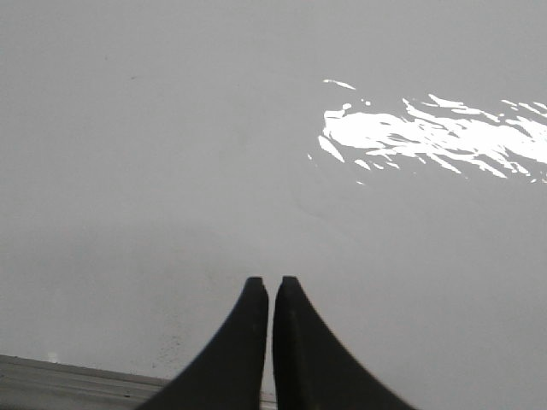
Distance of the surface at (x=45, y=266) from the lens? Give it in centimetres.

18.6 cm.

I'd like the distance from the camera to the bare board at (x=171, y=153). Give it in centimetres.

20.3 cm.

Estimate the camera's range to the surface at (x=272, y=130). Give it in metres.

0.209 m.

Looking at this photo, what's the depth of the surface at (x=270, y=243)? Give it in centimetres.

19.2 cm.

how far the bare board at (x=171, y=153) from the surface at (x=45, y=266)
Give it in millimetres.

74 mm.

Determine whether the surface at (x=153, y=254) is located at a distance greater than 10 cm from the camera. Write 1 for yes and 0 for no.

1

